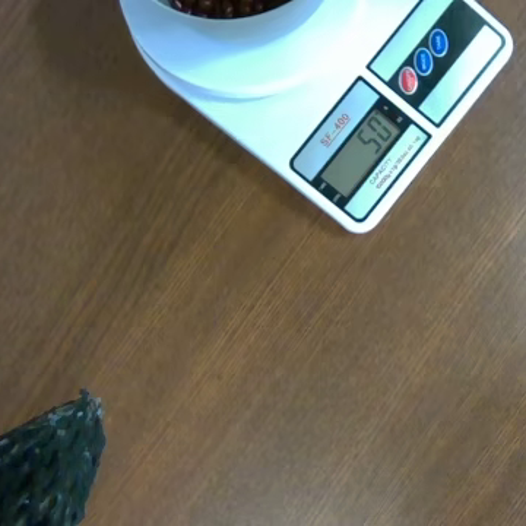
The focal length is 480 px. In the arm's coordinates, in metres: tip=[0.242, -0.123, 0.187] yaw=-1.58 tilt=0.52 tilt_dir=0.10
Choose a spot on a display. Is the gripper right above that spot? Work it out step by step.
Display: at (377, 133)
Going straight down, the gripper lands at: (348, 339)
Offset right in the picture ~ 0.017 m
Offset up in the picture ~ 0.123 m
Picture right, in the arm's axes = (cos(yaw), sin(yaw)) = (cos(-1.58), sin(-1.58)) = (-0.009, -1.000)
Picture up, in the arm's axes = (-sin(yaw), cos(yaw)) = (1.000, -0.009)
Move = offset right * picture right + offset up * picture up = 0.017 * (-0.009, -1.000) + 0.123 * (1.000, -0.009) = (0.123, -0.018) m
New position = tip + move = (0.242, -0.123) + (0.123, -0.018) = (0.365, -0.141) m
Length of the move = sqrt(0.123**2 + (-0.018)**2) = 0.124 m
Lined up (within 0.02 m)? 0.124 >= 0.02, so no
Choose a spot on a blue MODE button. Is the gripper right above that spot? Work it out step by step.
Blue MODE button: at (439, 37)
Going straight down, the gripper lands at: (348, 339)
Offset right in the picture ~ 0.053 m
Offset up in the picture ~ 0.180 m
Picture right, in the arm's axes = (cos(yaw), sin(yaw)) = (cos(-1.58), sin(-1.58)) = (-0.009, -1.000)
Picture up, in the arm's axes = (-sin(yaw), cos(yaw)) = (1.000, -0.009)
Move = offset right * picture right + offset up * picture up = 0.053 * (-0.009, -1.000) + 0.180 * (1.000, -0.009) = (0.180, -0.055) m
New position = tip + move = (0.242, -0.123) + (0.180, -0.055) = (0.422, -0.178) m
Length of the move = sqrt(0.180**2 + (-0.055)**2) = 0.188 m
Lined up (within 0.02 m)? 0.188 >= 0.02, so no
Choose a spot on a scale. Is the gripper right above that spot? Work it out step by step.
Scale: at (338, 82)
Going straight down, the gripper lands at: (348, 339)
Offset right in the picture ~ -0.006 m
Offset up in the picture ~ 0.152 m
Picture right, in the arm's axes = (cos(yaw), sin(yaw)) = (cos(-1.58), sin(-1.58)) = (-0.009, -1.000)
Picture up, in the arm's axes = (-sin(yaw), cos(yaw)) = (1.000, -0.009)
Move = offset right * picture right + offset up * picture up = -0.006 * (-0.009, -1.000) + 0.152 * (1.000, -0.009) = (0.152, 0.005) m
New position = tip + move = (0.242, -0.123) + (0.152, 0.005) = (0.394, -0.118) m
Length of the move = sqrt(0.152**2 + 0.005**2) = 0.152 m
Lined up (within 0.02 m)? 0.152 >= 0.02, so no
